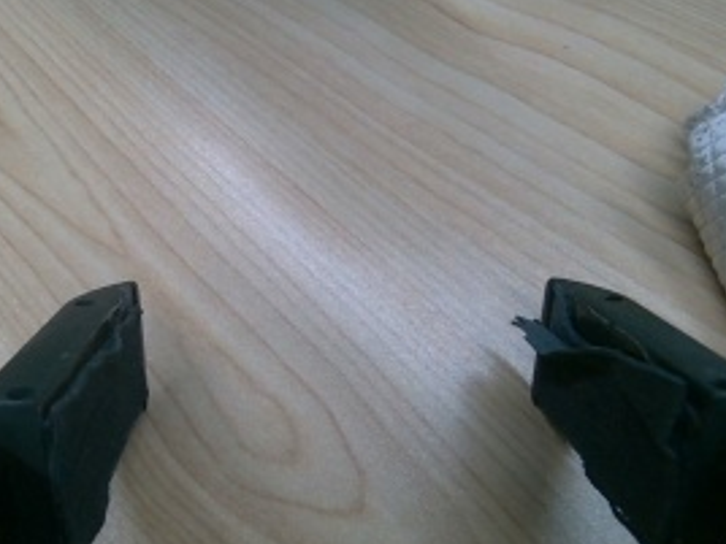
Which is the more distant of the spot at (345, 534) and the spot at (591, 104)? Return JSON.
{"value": "spot at (591, 104)"}
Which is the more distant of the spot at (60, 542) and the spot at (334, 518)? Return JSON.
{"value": "spot at (334, 518)"}
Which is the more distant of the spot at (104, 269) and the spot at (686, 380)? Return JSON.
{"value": "spot at (104, 269)"}
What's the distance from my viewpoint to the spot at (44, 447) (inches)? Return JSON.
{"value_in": 2.2}
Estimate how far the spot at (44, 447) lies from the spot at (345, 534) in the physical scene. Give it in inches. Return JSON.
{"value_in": 2.0}
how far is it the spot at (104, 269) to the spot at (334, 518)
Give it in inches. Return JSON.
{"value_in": 2.5}
